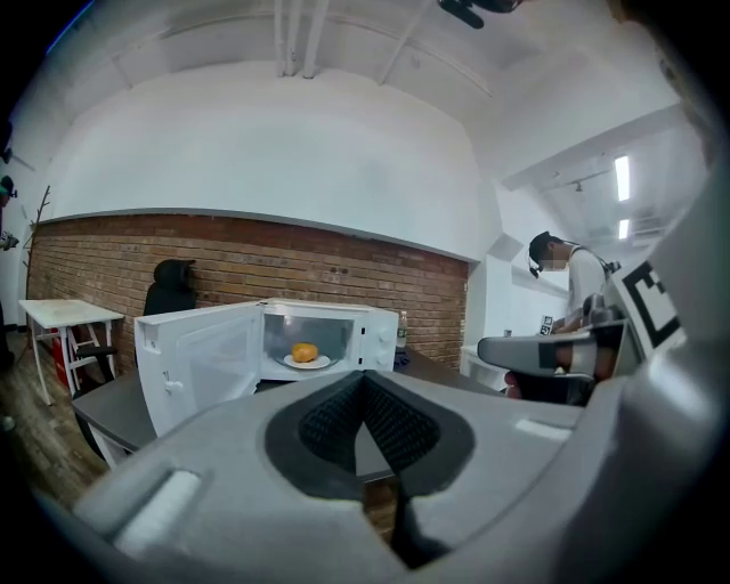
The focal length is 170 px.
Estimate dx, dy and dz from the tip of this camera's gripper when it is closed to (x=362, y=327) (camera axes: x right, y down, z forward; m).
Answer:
(-0.022, 0.073, 0.446)

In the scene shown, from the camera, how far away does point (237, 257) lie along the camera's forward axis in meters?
0.852

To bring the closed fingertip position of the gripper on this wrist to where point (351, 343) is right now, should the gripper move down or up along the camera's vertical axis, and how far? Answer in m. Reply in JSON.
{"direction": "down", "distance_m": 0.127}

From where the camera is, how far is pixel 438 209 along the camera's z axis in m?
1.137

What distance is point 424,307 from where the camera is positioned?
1.232 metres

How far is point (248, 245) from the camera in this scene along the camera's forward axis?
0.872 metres

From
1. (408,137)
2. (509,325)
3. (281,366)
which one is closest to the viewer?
(281,366)

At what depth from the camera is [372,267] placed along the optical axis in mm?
1110

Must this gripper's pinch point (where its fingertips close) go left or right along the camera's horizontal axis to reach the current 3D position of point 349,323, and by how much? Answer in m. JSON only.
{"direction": "left", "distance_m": 0.067}

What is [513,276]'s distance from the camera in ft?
5.290

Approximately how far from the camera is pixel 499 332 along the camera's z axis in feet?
3.982

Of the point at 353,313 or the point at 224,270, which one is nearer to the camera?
the point at 353,313

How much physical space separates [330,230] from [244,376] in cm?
89.5

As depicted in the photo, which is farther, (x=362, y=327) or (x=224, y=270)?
(x=224, y=270)

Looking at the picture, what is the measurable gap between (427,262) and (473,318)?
2.035ft

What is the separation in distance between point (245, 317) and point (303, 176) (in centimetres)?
87.5

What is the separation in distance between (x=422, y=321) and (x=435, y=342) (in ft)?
0.727

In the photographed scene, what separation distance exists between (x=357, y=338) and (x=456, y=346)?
45.84 inches

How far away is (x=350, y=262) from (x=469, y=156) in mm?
1672

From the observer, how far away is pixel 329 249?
3.354 ft

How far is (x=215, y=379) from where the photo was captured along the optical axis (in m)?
0.228

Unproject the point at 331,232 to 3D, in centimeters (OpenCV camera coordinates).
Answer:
(-21.9, -35.8, 102.7)

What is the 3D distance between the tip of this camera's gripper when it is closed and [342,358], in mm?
550

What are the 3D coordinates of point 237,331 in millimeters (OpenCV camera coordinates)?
(-280, 91, 318)

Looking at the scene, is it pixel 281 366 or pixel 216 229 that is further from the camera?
pixel 216 229

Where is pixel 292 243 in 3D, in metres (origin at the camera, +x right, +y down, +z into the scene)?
(-0.438, -0.273, 0.954)

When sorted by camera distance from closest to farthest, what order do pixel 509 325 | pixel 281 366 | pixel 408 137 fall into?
pixel 281 366 → pixel 408 137 → pixel 509 325
